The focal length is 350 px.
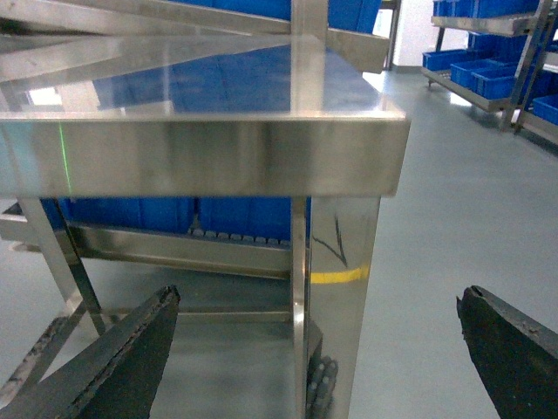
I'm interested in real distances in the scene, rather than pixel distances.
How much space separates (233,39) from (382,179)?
489 millimetres

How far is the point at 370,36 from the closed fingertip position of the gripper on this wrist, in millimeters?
720

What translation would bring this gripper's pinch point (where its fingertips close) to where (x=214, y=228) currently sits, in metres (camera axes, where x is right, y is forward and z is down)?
(-0.208, 0.880, 0.010)

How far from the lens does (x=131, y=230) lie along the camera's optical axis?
0.92m

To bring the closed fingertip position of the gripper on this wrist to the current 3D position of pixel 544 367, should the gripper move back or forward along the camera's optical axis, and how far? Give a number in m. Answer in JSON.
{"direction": "back", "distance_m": 0.032}

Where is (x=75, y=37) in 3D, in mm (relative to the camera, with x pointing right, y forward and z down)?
(-369, 608, -315)

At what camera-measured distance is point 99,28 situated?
2.121 feet

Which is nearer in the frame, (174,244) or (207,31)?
(207,31)

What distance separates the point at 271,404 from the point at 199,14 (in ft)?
2.88

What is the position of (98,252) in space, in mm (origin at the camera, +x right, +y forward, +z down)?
(-515, 951, 99)

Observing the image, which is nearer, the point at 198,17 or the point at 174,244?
the point at 198,17

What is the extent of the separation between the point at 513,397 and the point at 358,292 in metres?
0.15

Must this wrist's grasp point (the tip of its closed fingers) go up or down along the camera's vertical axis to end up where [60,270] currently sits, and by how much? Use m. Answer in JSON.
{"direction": "down", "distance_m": 0.116}

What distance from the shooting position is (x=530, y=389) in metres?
0.07

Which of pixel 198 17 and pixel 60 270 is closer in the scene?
pixel 198 17

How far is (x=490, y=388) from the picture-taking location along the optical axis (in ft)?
0.29

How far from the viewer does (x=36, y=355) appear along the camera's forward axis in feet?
2.43

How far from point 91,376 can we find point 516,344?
8.9 cm

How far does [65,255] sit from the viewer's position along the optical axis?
82.6 cm

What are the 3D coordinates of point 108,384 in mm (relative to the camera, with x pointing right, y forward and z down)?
(-36, 71, 35)

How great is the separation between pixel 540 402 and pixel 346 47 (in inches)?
29.19

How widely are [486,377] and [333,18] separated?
2.488ft

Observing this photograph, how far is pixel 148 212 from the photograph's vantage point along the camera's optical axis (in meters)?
0.94

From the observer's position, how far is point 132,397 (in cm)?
7.9

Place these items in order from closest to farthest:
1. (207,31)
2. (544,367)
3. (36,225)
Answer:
(544,367) → (207,31) → (36,225)

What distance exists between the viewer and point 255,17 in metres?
0.67

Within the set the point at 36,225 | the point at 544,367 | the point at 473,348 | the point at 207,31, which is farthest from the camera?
the point at 36,225
